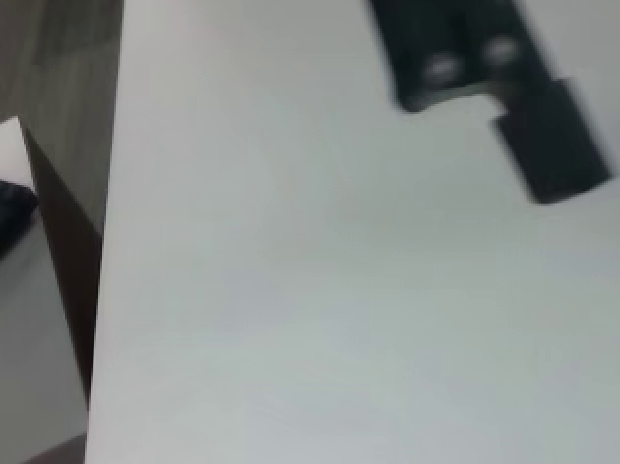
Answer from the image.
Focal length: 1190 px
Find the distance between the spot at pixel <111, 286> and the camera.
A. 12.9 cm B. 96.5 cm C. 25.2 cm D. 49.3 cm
D
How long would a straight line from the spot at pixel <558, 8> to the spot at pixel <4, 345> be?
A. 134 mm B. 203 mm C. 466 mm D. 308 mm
C
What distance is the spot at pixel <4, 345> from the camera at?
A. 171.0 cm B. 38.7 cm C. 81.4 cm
C
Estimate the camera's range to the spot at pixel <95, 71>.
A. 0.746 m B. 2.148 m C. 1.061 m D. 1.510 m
B
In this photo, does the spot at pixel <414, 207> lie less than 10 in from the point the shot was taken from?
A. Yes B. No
B
